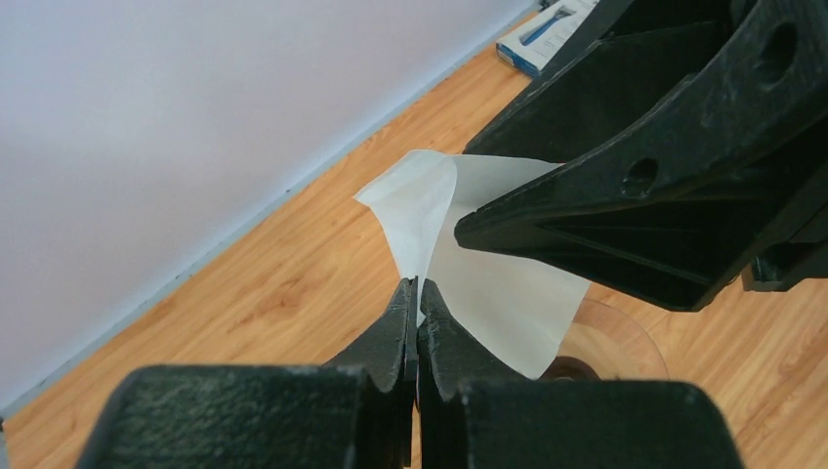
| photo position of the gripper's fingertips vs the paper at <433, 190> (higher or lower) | lower |
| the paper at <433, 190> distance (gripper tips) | 0.035 m |
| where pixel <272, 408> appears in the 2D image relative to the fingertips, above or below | below |
